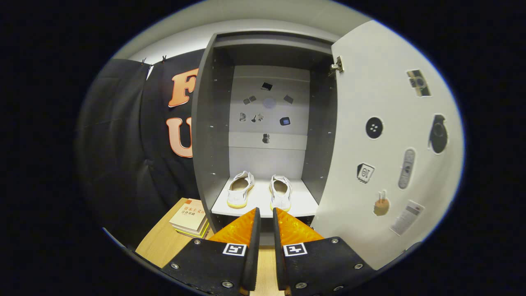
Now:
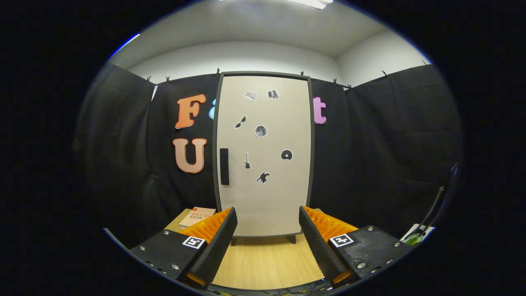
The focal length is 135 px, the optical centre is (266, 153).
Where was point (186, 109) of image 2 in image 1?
[181, 85]
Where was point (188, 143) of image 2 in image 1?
[182, 123]
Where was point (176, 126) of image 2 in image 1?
[170, 104]
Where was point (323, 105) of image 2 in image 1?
hidden
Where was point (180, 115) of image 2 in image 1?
[174, 92]
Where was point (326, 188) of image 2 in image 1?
hidden
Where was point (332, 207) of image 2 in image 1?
hidden
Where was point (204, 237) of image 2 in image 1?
on the gripper
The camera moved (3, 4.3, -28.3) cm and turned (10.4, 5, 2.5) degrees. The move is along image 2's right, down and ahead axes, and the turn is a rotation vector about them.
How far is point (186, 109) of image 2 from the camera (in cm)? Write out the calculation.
Same point in image 1: (181, 85)
Lens distortion: too large to triangulate
Depth by eye ≈ 91.1 cm
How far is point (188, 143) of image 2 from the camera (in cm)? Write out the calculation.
Same point in image 1: (182, 123)
Lens distortion: too large to triangulate
Depth by eye ≈ 94.1 cm
